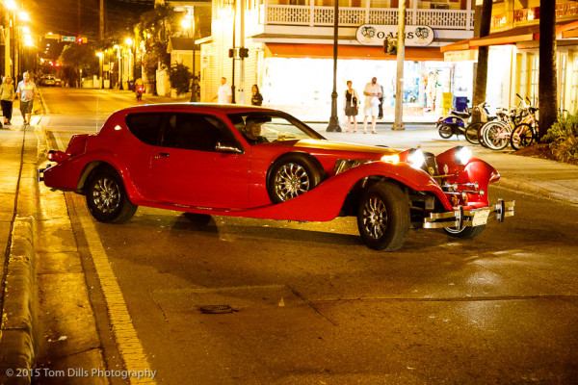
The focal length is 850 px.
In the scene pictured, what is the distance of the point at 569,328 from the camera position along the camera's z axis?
20.4 feet

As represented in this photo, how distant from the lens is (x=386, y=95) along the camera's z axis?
4059 cm

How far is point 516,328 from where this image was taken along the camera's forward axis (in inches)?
244

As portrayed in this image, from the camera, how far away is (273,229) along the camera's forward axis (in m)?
10.3

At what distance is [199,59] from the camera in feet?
215

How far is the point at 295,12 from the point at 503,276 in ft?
108

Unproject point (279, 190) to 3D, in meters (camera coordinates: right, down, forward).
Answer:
(-0.10, -0.03, 9.22)

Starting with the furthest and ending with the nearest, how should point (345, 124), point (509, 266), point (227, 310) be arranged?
point (345, 124) > point (509, 266) > point (227, 310)

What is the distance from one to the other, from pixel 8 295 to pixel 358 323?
8.75 feet

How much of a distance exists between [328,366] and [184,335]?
3.90ft

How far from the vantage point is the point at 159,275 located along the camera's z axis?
7836 mm

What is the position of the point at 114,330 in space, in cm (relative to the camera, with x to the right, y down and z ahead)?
(-125, 99, 612)

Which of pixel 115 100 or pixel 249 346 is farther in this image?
pixel 115 100

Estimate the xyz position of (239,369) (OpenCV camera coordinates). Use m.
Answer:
(-0.31, 1.10, 5.29)

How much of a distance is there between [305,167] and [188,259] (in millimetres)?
1596

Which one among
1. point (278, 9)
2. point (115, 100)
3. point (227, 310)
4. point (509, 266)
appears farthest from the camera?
point (115, 100)

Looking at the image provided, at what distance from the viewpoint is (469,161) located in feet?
31.5

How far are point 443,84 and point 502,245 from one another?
32243 millimetres

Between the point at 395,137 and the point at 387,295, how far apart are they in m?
19.7

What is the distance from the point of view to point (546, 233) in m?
10.3

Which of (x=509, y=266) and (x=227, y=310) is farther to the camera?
(x=509, y=266)

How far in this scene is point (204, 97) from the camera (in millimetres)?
55938

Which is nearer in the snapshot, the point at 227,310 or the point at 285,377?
the point at 285,377
